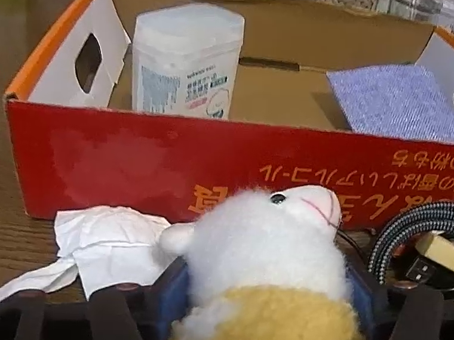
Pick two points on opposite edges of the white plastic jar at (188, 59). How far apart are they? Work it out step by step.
Real size ≈ 6.4 cm
Endpoints: (132, 55), (238, 63)
Apparent size = √((238 − 132)² + (63 − 55)²) = 106 px
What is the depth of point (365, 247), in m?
0.237
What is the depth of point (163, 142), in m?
0.186
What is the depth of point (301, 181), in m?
0.210
